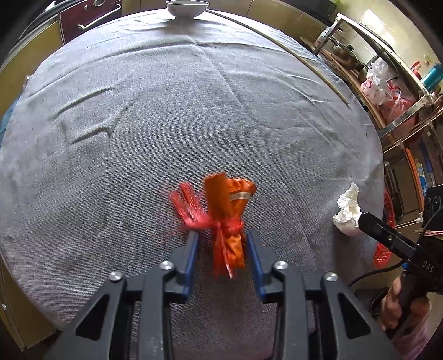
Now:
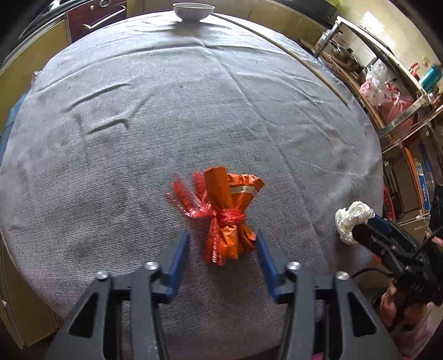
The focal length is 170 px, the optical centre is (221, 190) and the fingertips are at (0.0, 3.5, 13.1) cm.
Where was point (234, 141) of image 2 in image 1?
[222, 148]
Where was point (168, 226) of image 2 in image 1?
[150, 243]
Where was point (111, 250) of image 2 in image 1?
[96, 265]
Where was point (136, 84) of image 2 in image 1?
[121, 87]
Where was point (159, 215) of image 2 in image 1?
[141, 231]
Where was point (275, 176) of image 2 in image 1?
[267, 186]
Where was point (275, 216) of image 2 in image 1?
[265, 231]
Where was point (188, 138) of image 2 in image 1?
[172, 147]
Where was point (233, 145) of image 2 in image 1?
[221, 153]
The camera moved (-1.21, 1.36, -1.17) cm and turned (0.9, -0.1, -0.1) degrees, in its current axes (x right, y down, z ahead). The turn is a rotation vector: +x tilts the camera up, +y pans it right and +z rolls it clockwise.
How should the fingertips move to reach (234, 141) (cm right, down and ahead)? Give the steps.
Match in image 1: (222, 148)
Lens distortion: small
Without the rotation = (222, 148) rotated by (-0.9, 0.1, 0.1) degrees = (222, 151)
Disparity in x = 222 - 234 = -12 px
Pixels from centre = 222 - 221 = 1 px
Depth = (focal length × move right - pixels from centre × move ahead) / disparity = (170 × (-1.21) - 1 × (-1.17)) / (-12) = (-205.7 - (-1.17)) / (-12) = -204.53 / (-12) = 17.0 cm
Right of the camera = (x - centre x) × depth / focal length = (234 - 221) × 17.0 / 170 = 1.3 cm
Down from the camera = (y - centre y) × depth / focal length = (141 - 190) × 17.0 / 170 = -4.9 cm
From the fingertips = (right, down, depth) - fingertips = (1.3, -4.9, 17.0) - (0.0, 3.5, 13.1) = (1.3, -8.4, 3.9) cm
Between the fingers? no
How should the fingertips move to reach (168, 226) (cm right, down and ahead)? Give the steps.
Match in image 1: (150, 243)
Lens distortion: too large to triangulate
Depth ≈ 13.0 cm
Right of the camera ≈ -4.2 cm
Down from the camera ≈ 2.9 cm
From the fingertips = (right, down, depth) - fingertips = (-4.2, 2.9, 13.0) - (0.0, 3.5, 13.1) = (-4.2, -0.6, -0.1) cm
Between the fingers? maybe
